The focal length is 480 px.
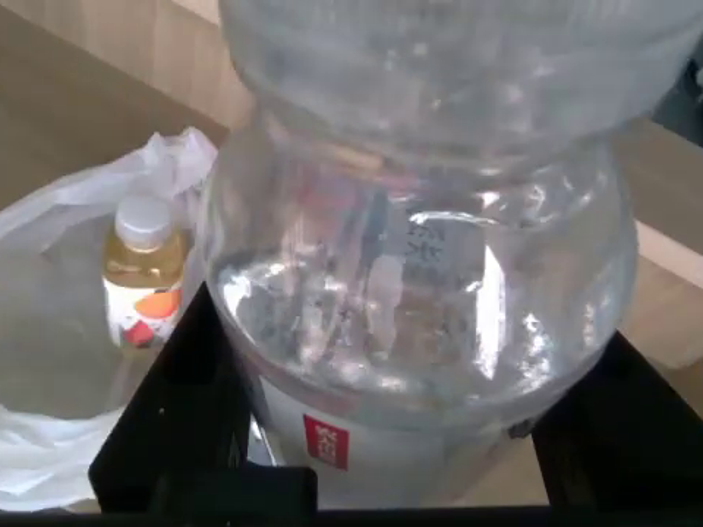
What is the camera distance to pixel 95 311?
44.2cm

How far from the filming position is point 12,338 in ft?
1.31

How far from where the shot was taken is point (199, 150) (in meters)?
0.46

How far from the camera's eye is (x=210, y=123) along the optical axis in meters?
0.60

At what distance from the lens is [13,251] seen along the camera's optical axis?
396mm

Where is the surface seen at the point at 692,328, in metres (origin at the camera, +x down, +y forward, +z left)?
(0.080, 0.594, -0.416)

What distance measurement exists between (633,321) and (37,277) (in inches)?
27.12

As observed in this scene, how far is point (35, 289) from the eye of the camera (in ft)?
1.37

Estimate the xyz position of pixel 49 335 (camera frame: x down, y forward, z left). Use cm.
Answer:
(6.6, 41.8, 27.4)

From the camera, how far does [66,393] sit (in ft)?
1.32

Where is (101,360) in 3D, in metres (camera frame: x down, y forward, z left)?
(0.089, 0.425, 0.229)

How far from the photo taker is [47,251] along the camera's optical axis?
42.1 centimetres

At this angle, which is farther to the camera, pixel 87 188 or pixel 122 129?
pixel 122 129

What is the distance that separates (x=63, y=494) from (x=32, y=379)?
10.8cm

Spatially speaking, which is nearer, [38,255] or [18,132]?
[38,255]

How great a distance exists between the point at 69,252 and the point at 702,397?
73.6 cm

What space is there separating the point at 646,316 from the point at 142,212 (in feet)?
1.98

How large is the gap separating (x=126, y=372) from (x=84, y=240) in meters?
0.13

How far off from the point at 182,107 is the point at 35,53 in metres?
0.21

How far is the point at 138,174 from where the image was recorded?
439mm
